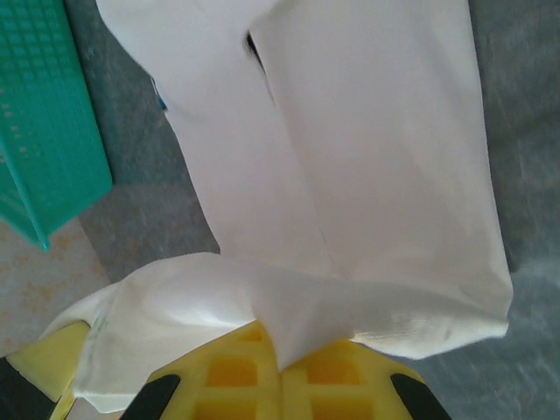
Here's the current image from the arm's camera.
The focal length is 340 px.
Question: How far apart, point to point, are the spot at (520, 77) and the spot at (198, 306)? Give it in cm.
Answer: 16.3

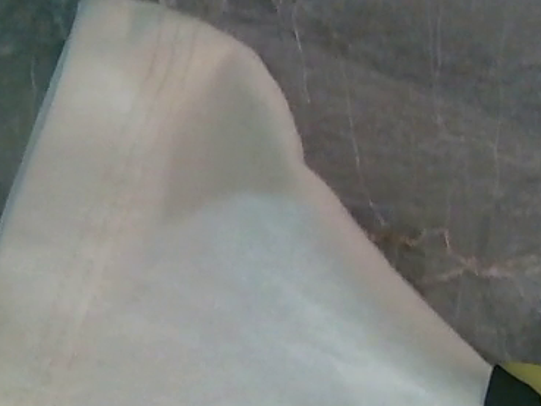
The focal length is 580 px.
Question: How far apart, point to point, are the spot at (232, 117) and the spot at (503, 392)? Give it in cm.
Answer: 6.5

